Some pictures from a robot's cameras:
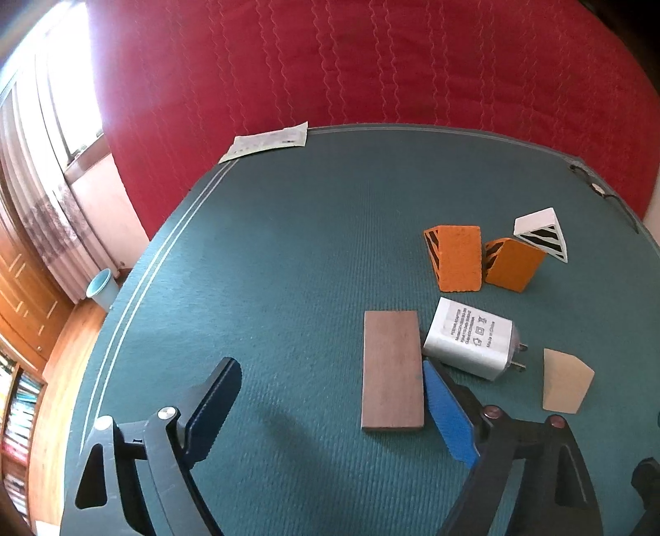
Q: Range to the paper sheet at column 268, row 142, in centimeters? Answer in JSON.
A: {"value_cm": 34.8}
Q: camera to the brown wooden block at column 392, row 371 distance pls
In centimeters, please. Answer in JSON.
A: {"value_cm": 10.6}
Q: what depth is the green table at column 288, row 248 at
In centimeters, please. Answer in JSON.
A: {"value_cm": 18.8}
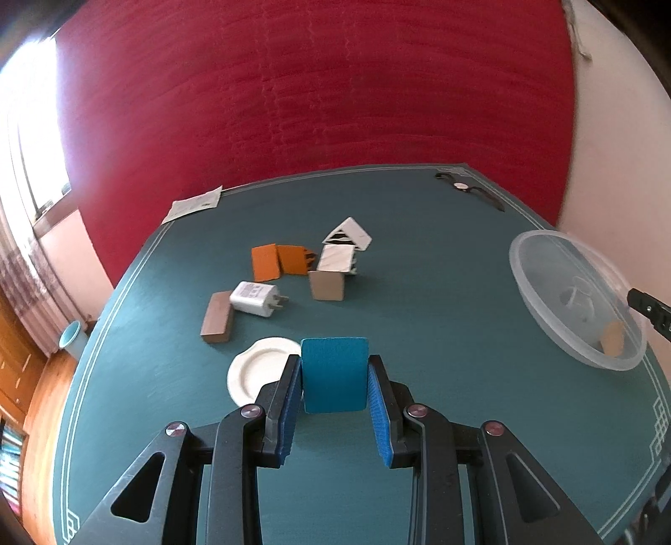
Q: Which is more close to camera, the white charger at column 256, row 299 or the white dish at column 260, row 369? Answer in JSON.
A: {"value": "white dish"}
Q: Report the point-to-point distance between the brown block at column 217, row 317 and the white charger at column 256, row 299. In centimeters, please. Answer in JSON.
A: {"value_cm": 4.5}
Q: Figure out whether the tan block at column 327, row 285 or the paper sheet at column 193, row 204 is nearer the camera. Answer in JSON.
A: {"value": "tan block"}
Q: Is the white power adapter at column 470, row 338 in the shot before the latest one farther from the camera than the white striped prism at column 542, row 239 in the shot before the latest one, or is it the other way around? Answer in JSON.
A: {"value": "white striped prism"}
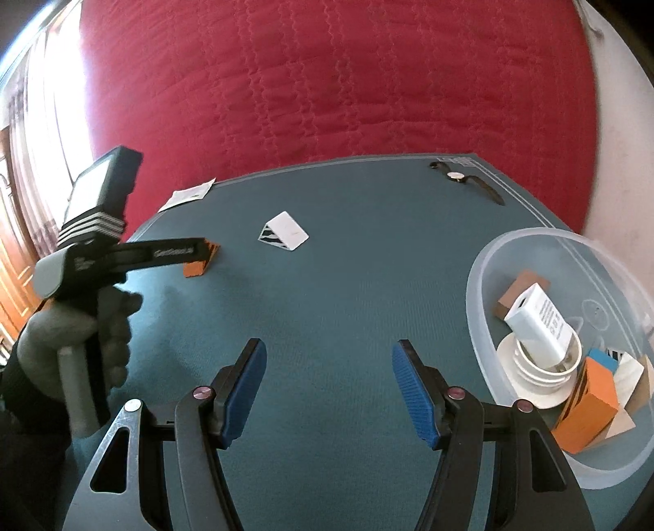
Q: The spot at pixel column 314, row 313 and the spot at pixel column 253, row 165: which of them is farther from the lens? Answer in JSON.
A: {"value": "spot at pixel column 253, row 165"}
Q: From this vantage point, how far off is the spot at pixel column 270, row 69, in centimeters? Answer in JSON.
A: {"value_cm": 40.4}
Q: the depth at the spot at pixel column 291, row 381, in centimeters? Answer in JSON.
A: {"value_cm": 14.8}
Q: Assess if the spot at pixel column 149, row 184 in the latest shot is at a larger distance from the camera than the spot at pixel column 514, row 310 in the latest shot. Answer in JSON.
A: {"value": true}
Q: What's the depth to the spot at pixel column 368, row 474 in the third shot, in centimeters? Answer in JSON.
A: {"value_cm": 9.7}
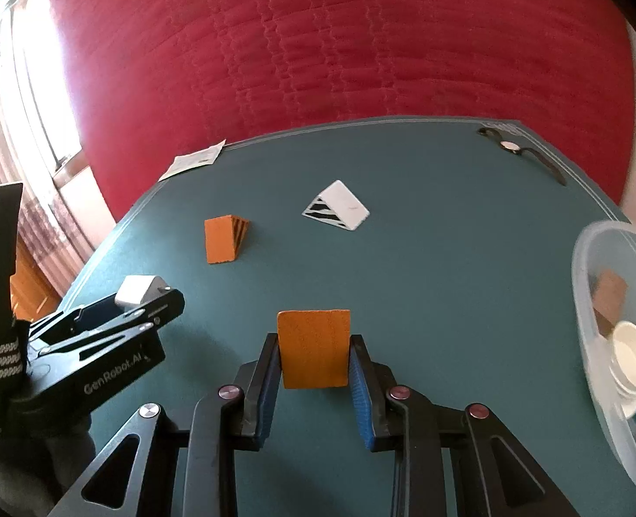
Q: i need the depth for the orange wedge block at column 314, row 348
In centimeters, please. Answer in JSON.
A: {"value_cm": 11.1}
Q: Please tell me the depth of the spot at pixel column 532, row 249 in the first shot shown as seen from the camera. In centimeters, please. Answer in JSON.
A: {"value_cm": 11.0}
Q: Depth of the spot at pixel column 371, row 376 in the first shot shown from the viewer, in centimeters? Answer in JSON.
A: {"value_cm": 10.6}
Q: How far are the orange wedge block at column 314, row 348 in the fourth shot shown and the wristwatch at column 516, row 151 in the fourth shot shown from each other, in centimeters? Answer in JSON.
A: {"value_cm": 37.8}
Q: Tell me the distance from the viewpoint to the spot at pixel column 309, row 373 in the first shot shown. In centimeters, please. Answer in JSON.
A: {"value_cm": 12.5}
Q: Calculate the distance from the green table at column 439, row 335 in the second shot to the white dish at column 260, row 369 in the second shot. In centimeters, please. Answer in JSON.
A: {"value_cm": 15.2}
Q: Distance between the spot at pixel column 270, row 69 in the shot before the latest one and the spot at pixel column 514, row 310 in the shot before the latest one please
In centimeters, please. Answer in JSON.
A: {"value_cm": 60.3}
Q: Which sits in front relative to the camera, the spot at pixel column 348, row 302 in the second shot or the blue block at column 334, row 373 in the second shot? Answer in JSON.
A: {"value": "blue block at column 334, row 373 in the second shot"}
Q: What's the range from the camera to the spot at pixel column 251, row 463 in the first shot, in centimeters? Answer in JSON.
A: {"value_cm": 9.7}
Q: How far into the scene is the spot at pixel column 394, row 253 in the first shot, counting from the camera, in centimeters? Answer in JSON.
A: {"value_cm": 17.1}
